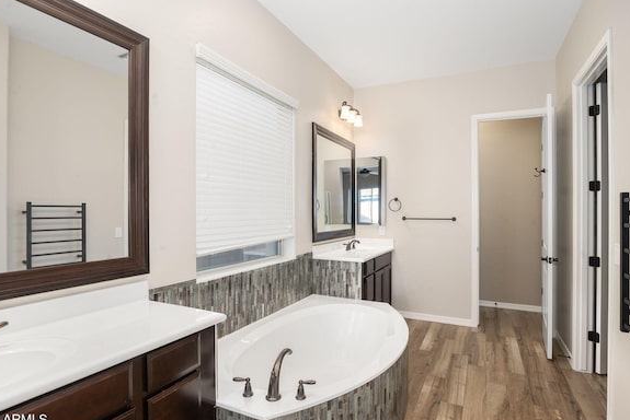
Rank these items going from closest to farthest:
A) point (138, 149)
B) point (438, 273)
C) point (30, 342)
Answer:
point (30, 342) < point (138, 149) < point (438, 273)

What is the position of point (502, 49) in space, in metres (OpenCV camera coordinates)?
(1.78, -1.52, 3.36)

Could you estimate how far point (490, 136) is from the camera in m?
4.65

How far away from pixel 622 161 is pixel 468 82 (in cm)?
233

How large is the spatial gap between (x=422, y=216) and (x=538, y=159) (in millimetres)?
1703

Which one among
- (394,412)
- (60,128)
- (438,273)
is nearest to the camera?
(60,128)

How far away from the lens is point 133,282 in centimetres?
168

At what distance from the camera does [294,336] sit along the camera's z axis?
2.62m

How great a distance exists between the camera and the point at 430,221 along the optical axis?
13.4ft

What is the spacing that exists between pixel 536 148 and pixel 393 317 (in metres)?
3.19

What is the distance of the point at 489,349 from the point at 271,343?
211 centimetres

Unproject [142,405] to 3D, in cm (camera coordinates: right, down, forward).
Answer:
(-56, 64, 118)

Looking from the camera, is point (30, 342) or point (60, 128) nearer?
point (30, 342)

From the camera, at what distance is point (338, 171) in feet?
12.8

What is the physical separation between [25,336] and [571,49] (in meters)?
3.98

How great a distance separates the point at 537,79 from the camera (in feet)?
11.9

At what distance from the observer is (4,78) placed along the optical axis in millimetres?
1261

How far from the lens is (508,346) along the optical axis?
3.32 meters

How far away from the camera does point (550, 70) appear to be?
3.58m

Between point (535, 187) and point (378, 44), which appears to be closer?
point (378, 44)

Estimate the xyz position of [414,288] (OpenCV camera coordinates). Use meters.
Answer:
(1.16, 0.91, 4.15)

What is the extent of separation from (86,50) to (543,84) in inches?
156

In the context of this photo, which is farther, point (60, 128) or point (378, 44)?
point (378, 44)
